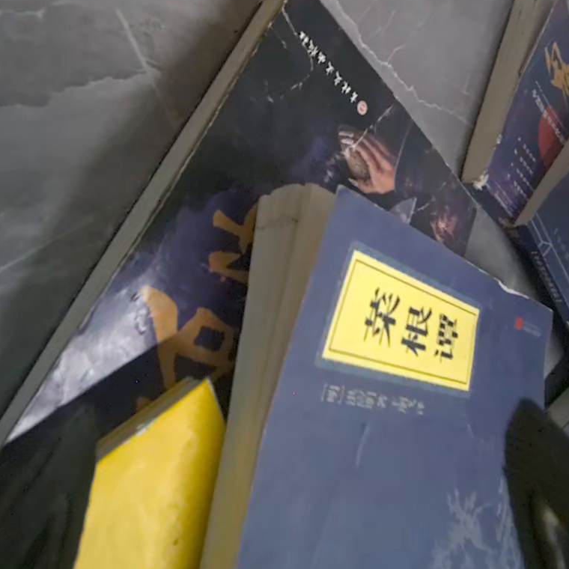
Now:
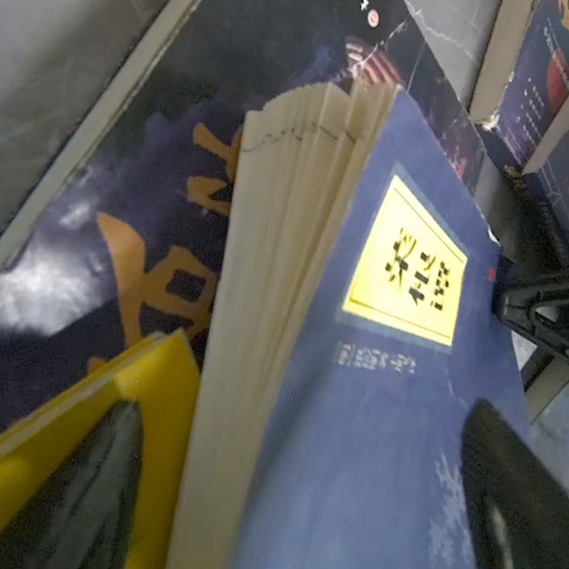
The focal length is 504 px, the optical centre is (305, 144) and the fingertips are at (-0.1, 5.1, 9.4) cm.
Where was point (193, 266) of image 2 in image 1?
[215, 323]
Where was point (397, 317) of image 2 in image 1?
[392, 365]
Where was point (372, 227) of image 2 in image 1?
[341, 292]
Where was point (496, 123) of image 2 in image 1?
[485, 182]
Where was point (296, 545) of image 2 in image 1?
[299, 552]
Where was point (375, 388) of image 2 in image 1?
[376, 424]
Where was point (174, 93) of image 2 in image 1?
[198, 190]
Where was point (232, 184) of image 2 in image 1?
[247, 257]
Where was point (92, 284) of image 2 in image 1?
[139, 341]
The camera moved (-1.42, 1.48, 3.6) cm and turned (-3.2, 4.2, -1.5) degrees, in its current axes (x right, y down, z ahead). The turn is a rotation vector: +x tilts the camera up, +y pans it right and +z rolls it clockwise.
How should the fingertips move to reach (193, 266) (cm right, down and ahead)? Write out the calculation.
In image 1: (215, 323)
Lens distortion: small, but non-square pixels can throw off triangulation
Depth by eye ≈ 12.0 cm
Right of the camera ≈ -2.7 cm
Down from the camera ≈ 2.7 cm
Offset = (right, down, depth) - fingertips = (-2.7, 2.7, 12.0) - (-0.1, 5.1, 9.4) = (-2.6, -2.4, 2.6) cm
Would the fingertips close on that exact spot? no
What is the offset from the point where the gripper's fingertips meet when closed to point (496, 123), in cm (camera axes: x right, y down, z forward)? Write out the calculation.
In image 1: (485, 182)
Lens distortion: small
With the camera's turn undone = (485, 182) rotated by (3.2, -4.2, 1.5) degrees = (443, 157)
Disparity in x = 443 - 496 = -53 px
Pixels from centre = 443 - 305 = 138 px
Depth = (focal length * move right - pixels from centre * move ahead) / disparity = (504 * (-1.42) - 138 * 3.6) / (-53) = (-715.68 - 496.8) / (-53) = -1212.48 / (-53) = 22.9 cm
Right of the camera = (x - centre x) * depth / focal length = (496 - 305) * 22.9 / 504 = 8.7 cm
Down from the camera = (y - centre y) * depth / focal length = (123 - 144) * 22.9 / 504 = -1.0 cm
Offset = (right, down, depth) - fingertips = (8.7, -1.0, 22.9) - (-0.1, 5.1, 9.4) = (8.8, -6.1, 13.5) cm
Would the fingertips close on that exact spot? no
